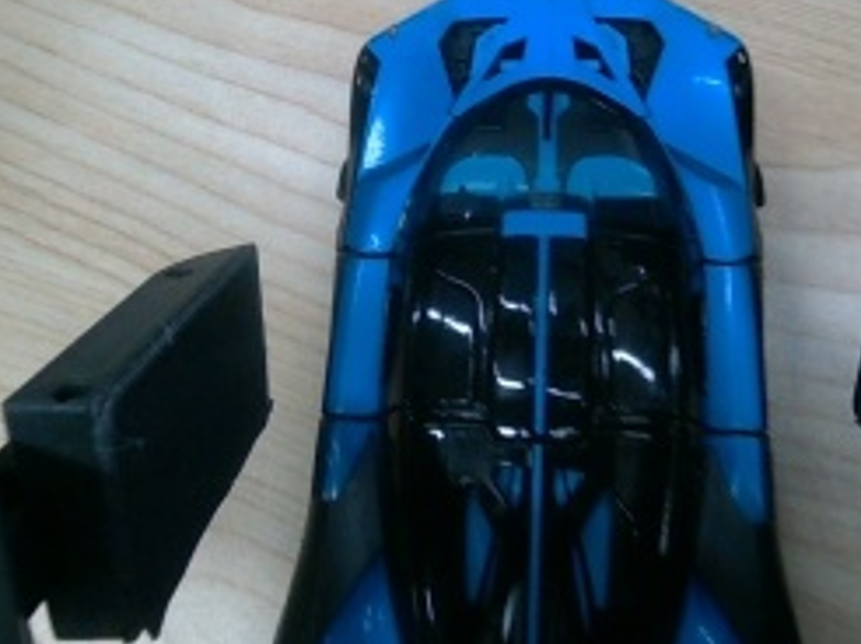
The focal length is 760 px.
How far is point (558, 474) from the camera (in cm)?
8.3
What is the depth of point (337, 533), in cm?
8.3
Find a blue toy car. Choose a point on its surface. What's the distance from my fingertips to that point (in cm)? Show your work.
Where the fingertips would meet: pixel (545, 299), depth ≈ 11.2 cm
Blue toy car: pixel (540, 537), depth ≈ 8.1 cm
Forward = object depth − fingertip depth = 8.1 − 11.2 = -3.1 cm
Right of the fingertips ≈ -0.3 cm
Down from the fingertips ≈ 2.3 cm
Total distance = √(forward² + right² + down²) = √((-3.1)² + (-0.3)² + 2.3²) = 3.9 cm
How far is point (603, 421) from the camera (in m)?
0.085
